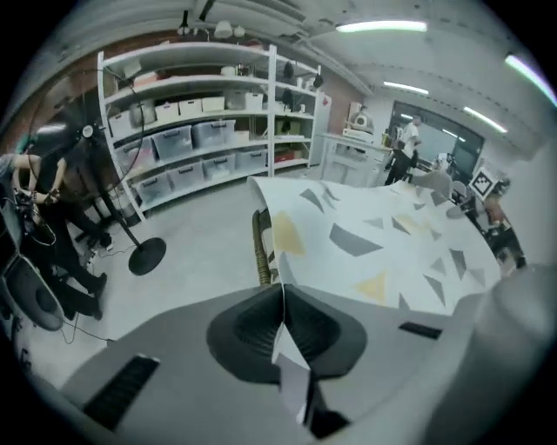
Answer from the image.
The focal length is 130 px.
[INFO] distance from camera to point (215, 176) (cm): 161.5
[INFO] depth at point (226, 264) (cm): 91.8
[INFO] point-to-point distance point (224, 247)–point (172, 252) (cm): 48.6
[INFO] point (265, 124)/point (172, 252) closer to camera: point (172, 252)
[INFO] farther item, point (193, 222) vs point (178, 266): point (193, 222)
[INFO] distance between point (193, 222) and point (215, 176) (cm): 72.4
[INFO] spatial distance point (265, 124) to point (178, 266) (cm): 254.7
